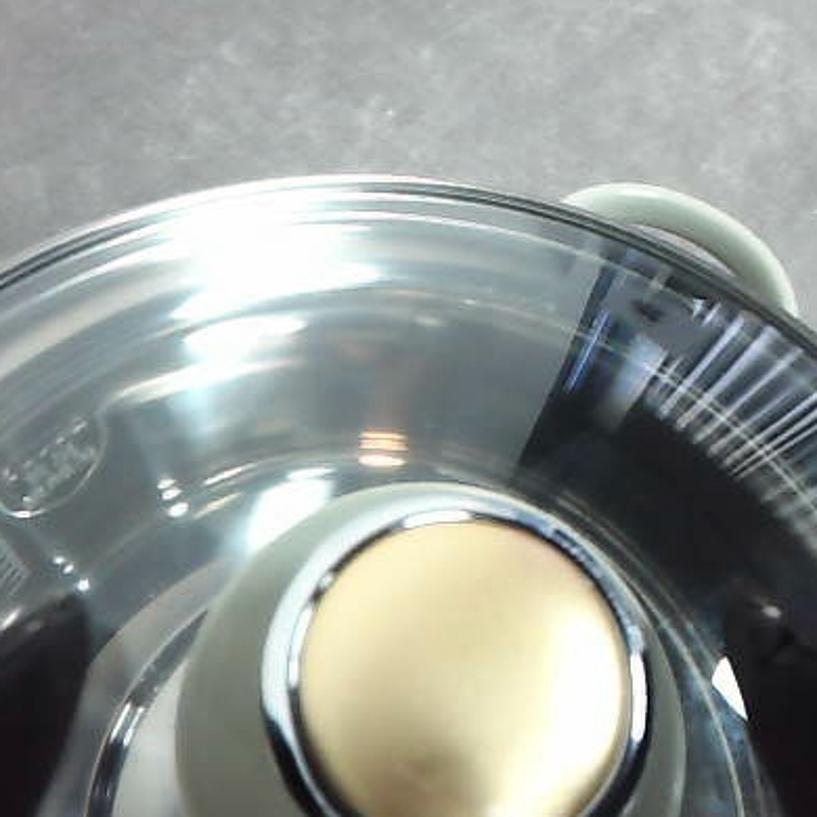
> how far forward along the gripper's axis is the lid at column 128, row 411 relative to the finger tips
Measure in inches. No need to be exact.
3
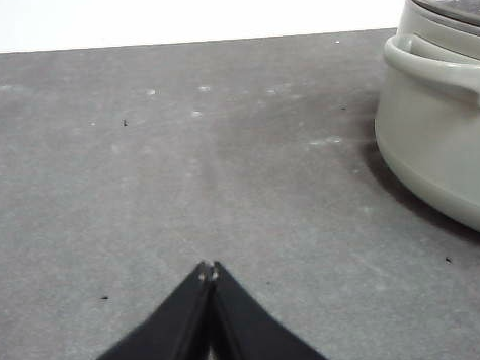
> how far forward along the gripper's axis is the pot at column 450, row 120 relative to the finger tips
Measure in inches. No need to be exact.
6
